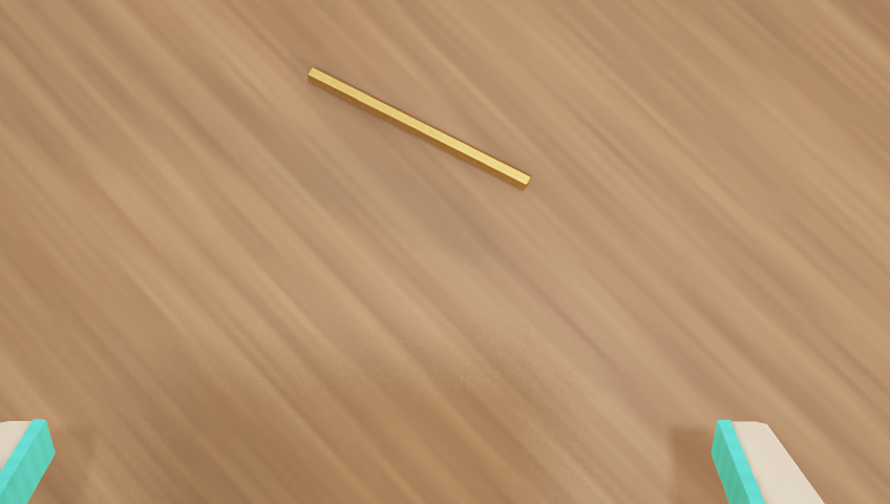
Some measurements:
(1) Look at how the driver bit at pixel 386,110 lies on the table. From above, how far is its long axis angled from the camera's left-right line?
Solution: Roughly 28°.
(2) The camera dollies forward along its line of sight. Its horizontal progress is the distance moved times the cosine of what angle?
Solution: Roughly 79°.
